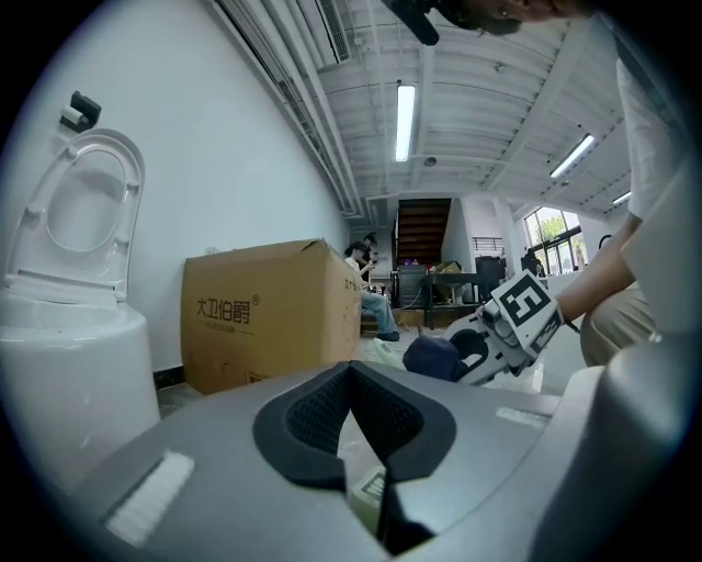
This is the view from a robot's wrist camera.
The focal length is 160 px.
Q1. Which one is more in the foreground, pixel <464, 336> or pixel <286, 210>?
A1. pixel <464, 336>

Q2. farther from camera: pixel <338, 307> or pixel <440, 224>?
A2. pixel <440, 224>

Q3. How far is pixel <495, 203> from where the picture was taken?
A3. 2.84 metres

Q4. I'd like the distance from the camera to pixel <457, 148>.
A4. 2.00 metres

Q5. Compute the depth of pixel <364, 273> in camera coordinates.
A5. 2.16 metres

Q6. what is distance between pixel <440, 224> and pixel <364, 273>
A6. 2.97 metres

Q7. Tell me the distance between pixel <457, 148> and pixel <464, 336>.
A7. 3.28 metres

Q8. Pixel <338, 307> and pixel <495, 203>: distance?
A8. 4.43 metres

